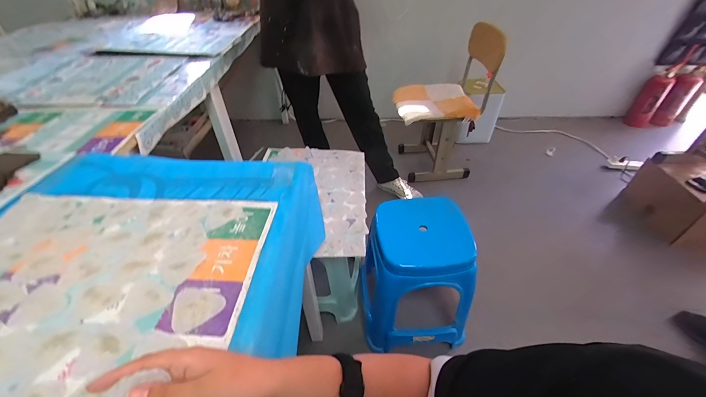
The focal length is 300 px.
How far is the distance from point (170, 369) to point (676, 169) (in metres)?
2.068

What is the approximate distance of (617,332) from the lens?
1.284 meters

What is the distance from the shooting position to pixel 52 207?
0.521m

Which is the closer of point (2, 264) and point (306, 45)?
point (2, 264)

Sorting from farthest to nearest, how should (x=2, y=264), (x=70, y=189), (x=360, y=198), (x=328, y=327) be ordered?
(x=328, y=327), (x=360, y=198), (x=70, y=189), (x=2, y=264)

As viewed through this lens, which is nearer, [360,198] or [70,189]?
[70,189]

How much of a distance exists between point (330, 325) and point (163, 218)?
782 millimetres

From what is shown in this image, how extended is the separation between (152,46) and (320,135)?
0.798 meters

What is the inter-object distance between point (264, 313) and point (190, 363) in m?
0.133

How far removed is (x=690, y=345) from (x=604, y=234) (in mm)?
426

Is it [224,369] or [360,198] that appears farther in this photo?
[360,198]

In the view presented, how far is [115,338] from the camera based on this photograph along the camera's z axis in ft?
1.154

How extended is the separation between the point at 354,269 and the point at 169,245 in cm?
73.0

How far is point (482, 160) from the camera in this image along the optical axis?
1866 mm

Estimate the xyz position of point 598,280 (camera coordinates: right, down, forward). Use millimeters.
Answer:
(1041, 346, 1273)

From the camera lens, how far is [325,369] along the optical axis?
320 millimetres

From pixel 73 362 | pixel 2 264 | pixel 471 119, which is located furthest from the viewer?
pixel 471 119

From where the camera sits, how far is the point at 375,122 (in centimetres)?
146.1

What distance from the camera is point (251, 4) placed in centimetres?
176.2

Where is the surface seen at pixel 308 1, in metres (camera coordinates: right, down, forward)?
(-0.156, -0.696, 1.059)

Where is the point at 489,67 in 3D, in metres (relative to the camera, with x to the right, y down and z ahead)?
(0.624, -0.601, 1.376)

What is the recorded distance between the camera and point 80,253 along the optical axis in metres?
0.448

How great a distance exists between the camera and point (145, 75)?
976 millimetres
